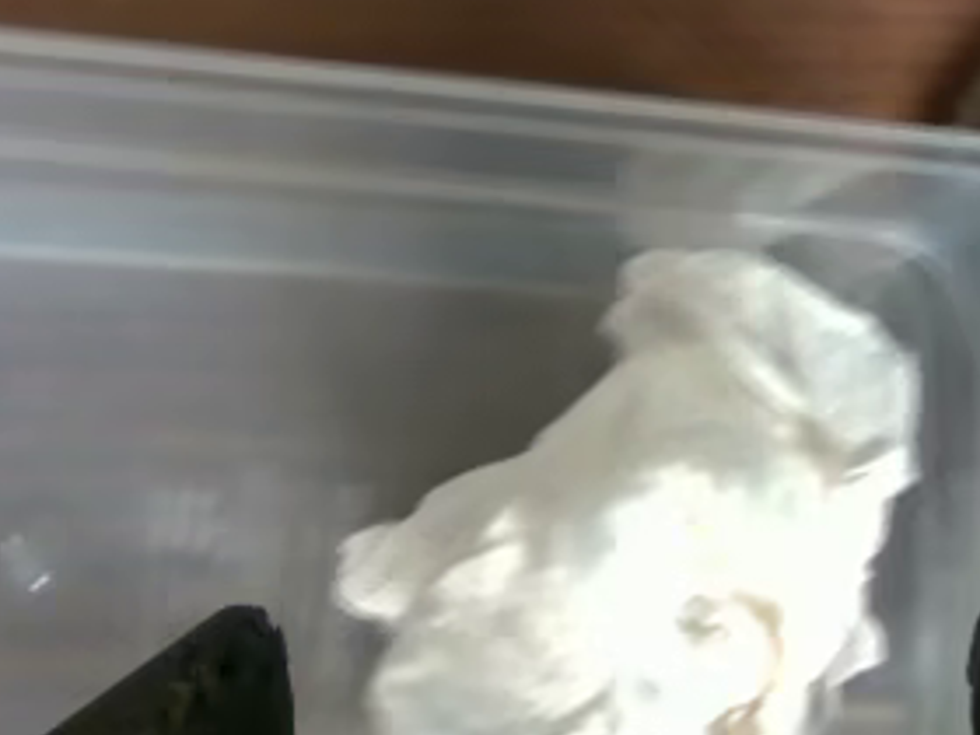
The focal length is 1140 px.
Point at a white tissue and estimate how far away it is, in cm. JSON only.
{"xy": [610, 589], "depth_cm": 16.9}
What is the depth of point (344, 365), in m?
0.221
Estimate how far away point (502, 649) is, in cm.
16.9
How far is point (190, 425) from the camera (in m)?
0.216
